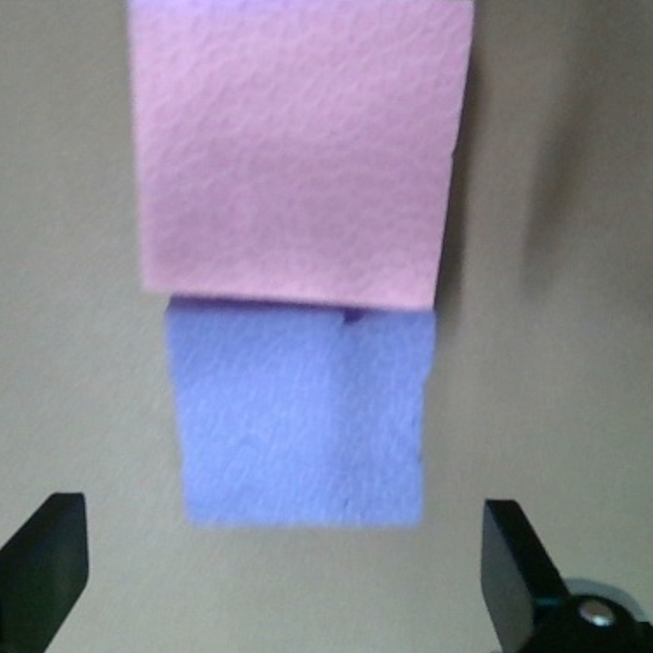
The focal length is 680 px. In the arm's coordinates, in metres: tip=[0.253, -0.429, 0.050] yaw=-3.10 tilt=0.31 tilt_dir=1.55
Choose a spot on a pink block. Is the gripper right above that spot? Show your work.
Pink block: at (297, 143)
Where the gripper would land: (289, 504)
Offset right in the image ≈ 0.007 m
Offset up in the image ≈ 0.096 m
Image right, in the arm's axes = (cos(yaw), sin(yaw)) = (cos(-3.10), sin(-3.10)) = (-0.999, -0.042)
Image up, in the arm's axes = (-sin(yaw), cos(yaw)) = (0.042, -0.999)
Move = offset right · image right + offset up · image up = 0.007 · (-0.999, -0.042) + 0.096 · (0.042, -0.999) = (-0.003, -0.096) m
Goal = tip + move = (0.253, -0.429) + (-0.003, -0.096) = (0.250, -0.525) m
Distance to move = √((-0.003)² + (-0.096)²) = 0.096 m
Lined up (within 0.02 m)? 0.096 ≥ 0.02, so no
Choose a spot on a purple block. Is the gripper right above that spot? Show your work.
Purple block: at (303, 412)
Where the gripper would land: (289, 504)
Offset right in the image ≈ 0.005 m
Offset up in the image ≈ 0.029 m
Image right, in the arm's axes = (cos(yaw), sin(yaw)) = (cos(-3.10), sin(-3.10)) = (-0.999, -0.042)
Image up, in the arm's axes = (-sin(yaw), cos(yaw)) = (0.042, -0.999)
Move = offset right · image right + offset up · image up = 0.005 · (-0.999, -0.042) + 0.029 · (0.042, -0.999) = (-0.004, -0.029) m
Goal = tip + move = (0.253, -0.429) + (-0.004, -0.029) = (0.249, -0.458) m
Distance to move = √((-0.004)² + (-0.029)²) = 0.029 m
Lined up (within 0.02 m)? 0.029 ≥ 0.02, so no
